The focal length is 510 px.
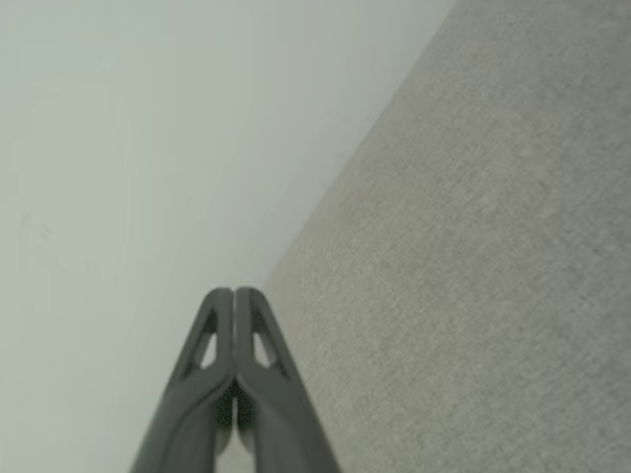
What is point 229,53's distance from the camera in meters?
0.561

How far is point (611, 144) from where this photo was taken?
0.666 ft

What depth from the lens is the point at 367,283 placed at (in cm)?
30.6

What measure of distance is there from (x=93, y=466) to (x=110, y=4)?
0.847m

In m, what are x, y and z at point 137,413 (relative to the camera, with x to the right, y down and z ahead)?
(-0.317, 0.317, 0.839)

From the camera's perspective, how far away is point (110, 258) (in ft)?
2.203

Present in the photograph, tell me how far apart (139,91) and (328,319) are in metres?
0.388

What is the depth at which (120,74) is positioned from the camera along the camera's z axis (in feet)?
1.816

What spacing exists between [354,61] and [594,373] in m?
0.479

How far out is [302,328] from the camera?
14.12 inches

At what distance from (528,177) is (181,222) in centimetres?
50.3

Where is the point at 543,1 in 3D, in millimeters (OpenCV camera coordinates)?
(111, -117, 276)

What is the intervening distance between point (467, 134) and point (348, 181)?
125mm

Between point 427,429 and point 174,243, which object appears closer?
point 427,429

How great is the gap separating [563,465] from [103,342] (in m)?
0.719

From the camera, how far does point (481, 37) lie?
0.315 metres

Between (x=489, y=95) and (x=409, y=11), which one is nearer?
(x=489, y=95)

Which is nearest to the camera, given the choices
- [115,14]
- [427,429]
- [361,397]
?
[427,429]

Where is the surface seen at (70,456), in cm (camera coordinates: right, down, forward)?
(-48.2, 43.5, 89.2)

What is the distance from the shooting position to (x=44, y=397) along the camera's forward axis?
2.627 feet

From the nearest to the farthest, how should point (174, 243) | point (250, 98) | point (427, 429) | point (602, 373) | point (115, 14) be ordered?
1. point (602, 373)
2. point (427, 429)
3. point (115, 14)
4. point (250, 98)
5. point (174, 243)

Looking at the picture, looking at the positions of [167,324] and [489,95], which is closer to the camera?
[489,95]

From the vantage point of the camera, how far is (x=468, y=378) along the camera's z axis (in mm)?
211
